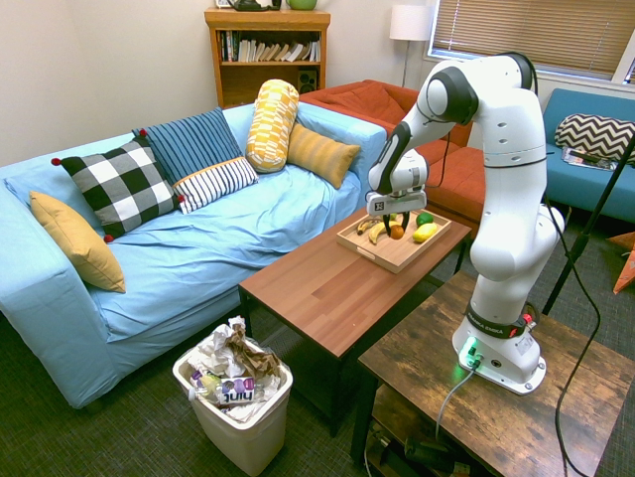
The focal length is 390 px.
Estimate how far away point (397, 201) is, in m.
1.308
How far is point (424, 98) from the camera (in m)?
0.928
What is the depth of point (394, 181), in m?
1.114
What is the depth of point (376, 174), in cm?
112.4
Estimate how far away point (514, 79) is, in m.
0.764
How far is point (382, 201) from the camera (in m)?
1.302
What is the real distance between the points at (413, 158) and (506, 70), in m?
0.407
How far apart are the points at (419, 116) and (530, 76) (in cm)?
25.2
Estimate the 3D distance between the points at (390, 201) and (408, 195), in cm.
6.0
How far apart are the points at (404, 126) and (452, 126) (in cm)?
11.6
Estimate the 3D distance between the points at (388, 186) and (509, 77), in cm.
42.6
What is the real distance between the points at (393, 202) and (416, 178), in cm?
18.0
